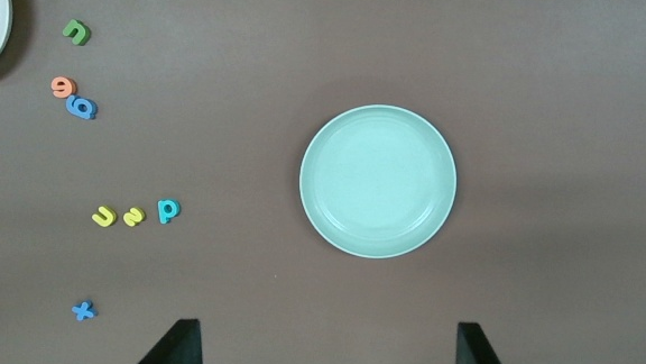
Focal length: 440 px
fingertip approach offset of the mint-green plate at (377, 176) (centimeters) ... 40.8
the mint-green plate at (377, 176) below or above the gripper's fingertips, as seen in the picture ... above
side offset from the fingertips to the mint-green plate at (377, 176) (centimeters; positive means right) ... +3.5
